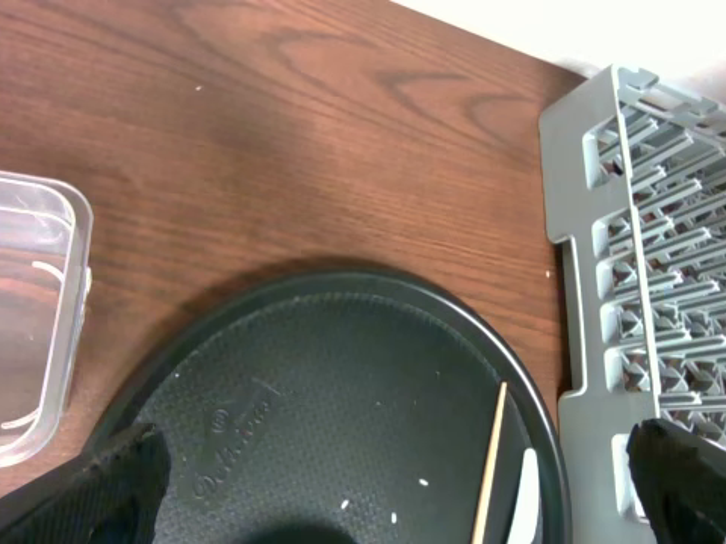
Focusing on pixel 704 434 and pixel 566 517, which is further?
pixel 704 434

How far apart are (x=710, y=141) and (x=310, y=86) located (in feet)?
1.52

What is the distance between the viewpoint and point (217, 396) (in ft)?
1.11

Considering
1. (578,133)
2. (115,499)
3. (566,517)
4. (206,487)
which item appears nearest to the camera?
(115,499)

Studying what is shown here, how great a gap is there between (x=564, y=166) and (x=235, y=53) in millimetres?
329

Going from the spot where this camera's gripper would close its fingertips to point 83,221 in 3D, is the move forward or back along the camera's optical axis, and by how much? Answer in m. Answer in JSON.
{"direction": "forward", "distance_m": 0.158}

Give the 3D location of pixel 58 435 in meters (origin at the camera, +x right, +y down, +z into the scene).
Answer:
(-0.180, 0.098, 0.304)

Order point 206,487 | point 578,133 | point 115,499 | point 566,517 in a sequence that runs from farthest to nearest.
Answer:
point 578,133
point 566,517
point 206,487
point 115,499

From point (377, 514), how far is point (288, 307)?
6.46 inches

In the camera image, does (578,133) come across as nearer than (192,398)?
No

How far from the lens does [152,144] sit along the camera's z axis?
0.37 meters

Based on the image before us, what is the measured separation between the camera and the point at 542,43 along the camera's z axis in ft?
1.79

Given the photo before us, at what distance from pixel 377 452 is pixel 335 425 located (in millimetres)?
39

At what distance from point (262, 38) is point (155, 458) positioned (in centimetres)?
41.8

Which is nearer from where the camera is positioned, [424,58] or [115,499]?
[115,499]

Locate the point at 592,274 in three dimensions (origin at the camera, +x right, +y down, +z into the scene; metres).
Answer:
(0.208, 0.002, 0.431)

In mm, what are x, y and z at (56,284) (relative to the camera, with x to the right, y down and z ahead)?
(-193, 8, 325)

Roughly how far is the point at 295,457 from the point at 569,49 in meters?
0.52

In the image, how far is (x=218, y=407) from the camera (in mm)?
337

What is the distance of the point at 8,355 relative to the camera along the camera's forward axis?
0.31 m

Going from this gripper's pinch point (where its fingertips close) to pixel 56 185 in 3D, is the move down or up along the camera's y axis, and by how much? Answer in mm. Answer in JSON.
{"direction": "up", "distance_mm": 76}

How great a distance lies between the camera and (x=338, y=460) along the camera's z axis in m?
0.35

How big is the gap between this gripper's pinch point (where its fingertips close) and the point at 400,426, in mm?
297

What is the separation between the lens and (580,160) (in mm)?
468

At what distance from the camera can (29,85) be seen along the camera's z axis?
1.164 feet

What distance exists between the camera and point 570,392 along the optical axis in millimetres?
429

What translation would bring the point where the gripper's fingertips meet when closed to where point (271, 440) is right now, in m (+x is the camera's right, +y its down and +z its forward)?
(-0.069, 0.082, 0.249)
